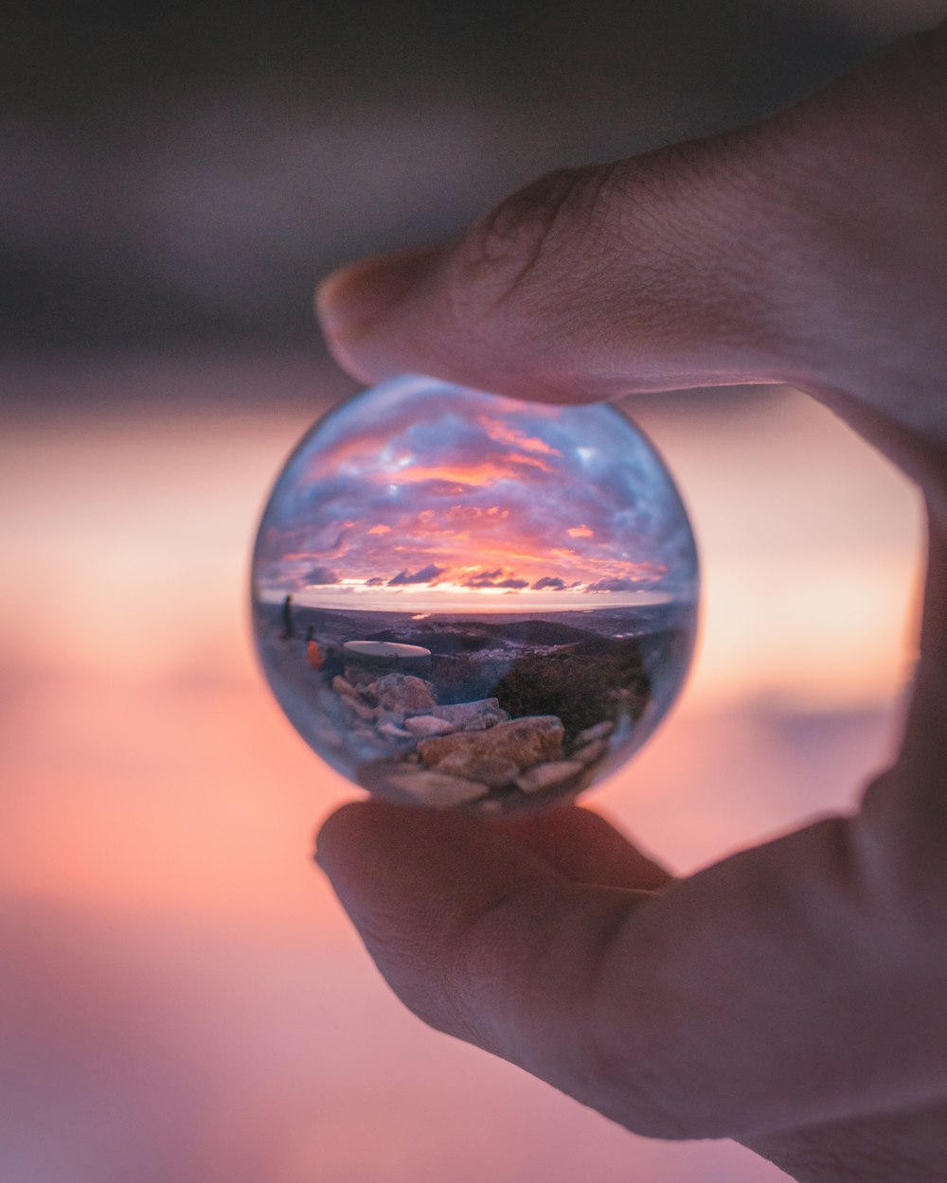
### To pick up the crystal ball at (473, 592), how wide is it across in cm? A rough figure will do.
5 centimeters

